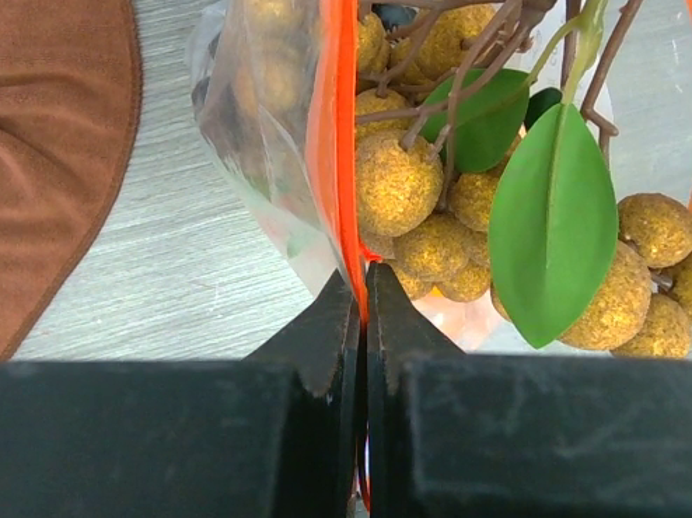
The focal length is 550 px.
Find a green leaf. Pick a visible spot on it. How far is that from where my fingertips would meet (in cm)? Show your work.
Where the fingertips would meet: pixel (362, 269), depth ≈ 14.9 cm
Green leaf: pixel (555, 217), depth ≈ 10.8 cm
Ahead = object depth - fingertip depth = 10.8 - 14.9 = -4.1 cm
Right of the fingertips ≈ 3.9 cm
Down from the fingertips ≈ -1.5 cm
Distance = √(ahead² + right² + down²) = √((-4.1)² + 3.9² + (-1.5)²) = 5.9 cm
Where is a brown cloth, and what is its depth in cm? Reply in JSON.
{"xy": [31, 72], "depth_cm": 29.9}
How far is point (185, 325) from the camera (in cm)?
35.1
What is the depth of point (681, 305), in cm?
14.8
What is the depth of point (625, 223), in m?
0.15
